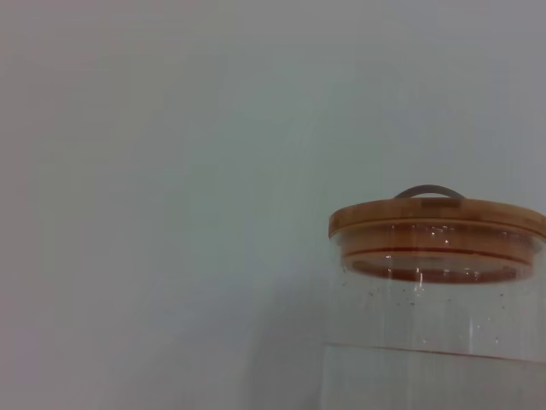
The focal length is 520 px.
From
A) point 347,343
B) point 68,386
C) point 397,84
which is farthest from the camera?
point 397,84

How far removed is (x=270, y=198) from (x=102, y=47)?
0.224 metres

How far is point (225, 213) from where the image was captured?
0.474 m

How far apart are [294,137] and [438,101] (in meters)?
0.144

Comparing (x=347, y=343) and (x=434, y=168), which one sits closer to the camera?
(x=347, y=343)

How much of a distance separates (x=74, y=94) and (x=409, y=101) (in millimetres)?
321

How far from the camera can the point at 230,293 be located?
457 millimetres

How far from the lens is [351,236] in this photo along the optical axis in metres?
0.349

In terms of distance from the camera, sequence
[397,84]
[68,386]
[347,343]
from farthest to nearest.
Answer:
1. [397,84]
2. [68,386]
3. [347,343]

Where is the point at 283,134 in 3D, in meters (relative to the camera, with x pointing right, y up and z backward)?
(0.016, 0.069, -0.493)

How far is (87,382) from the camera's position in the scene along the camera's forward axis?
43.7cm

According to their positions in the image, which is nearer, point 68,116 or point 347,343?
point 347,343

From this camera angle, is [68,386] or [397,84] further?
[397,84]

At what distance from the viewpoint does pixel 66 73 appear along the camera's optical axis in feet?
1.657

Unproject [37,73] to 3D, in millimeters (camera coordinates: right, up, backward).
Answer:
(-221, 128, -505)

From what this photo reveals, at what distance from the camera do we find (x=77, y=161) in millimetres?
484

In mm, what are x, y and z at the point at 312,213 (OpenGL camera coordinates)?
(42, -6, -476)

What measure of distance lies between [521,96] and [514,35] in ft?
0.217

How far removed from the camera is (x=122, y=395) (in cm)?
43.4

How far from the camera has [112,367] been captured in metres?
0.440

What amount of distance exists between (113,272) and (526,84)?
0.430 metres

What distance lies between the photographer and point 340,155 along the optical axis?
49.0 centimetres

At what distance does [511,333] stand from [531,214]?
0.076 metres
